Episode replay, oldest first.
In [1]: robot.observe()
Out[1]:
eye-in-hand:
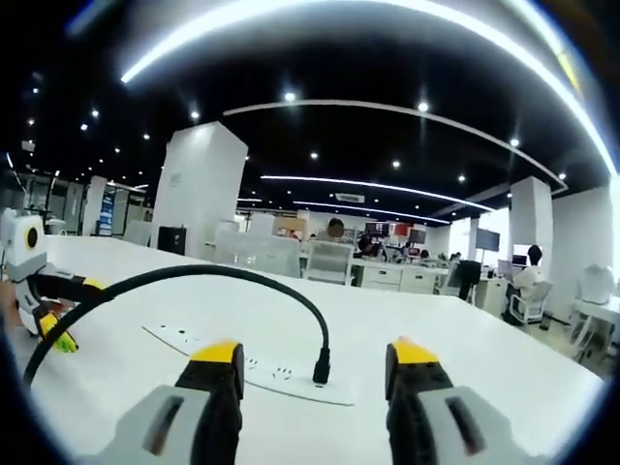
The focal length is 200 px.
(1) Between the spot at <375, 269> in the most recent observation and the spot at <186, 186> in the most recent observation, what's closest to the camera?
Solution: spot at <375, 269> in the most recent observation
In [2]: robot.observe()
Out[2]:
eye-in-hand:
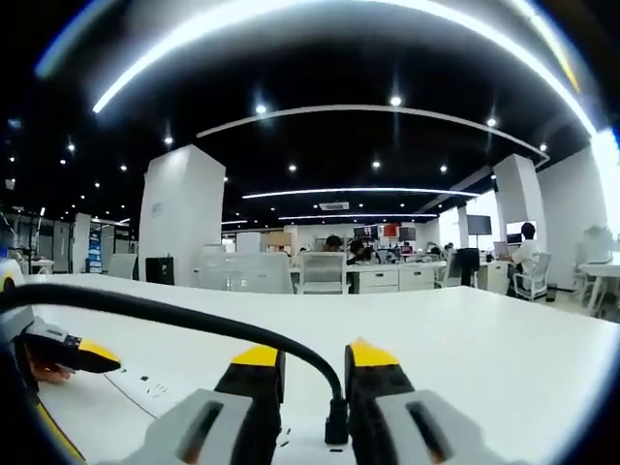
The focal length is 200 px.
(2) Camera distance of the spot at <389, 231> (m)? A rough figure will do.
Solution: 4.7
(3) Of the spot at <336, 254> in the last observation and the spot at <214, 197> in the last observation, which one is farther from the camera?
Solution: spot at <214, 197> in the last observation
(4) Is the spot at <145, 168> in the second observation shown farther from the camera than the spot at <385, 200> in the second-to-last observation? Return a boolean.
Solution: false
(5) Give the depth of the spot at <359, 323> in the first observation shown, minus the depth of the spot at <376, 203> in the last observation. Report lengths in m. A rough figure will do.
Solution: -4.2
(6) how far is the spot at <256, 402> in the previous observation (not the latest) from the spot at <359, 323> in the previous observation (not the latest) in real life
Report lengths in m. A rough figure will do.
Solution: 0.3
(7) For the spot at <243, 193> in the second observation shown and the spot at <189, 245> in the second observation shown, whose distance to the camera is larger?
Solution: spot at <243, 193> in the second observation shown
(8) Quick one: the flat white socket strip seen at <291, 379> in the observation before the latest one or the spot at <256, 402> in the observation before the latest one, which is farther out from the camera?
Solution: flat white socket strip seen at <291, 379> in the observation before the latest one
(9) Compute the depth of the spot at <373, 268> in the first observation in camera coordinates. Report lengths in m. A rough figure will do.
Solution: 2.0
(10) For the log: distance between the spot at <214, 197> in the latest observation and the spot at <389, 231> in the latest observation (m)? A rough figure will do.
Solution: 3.9
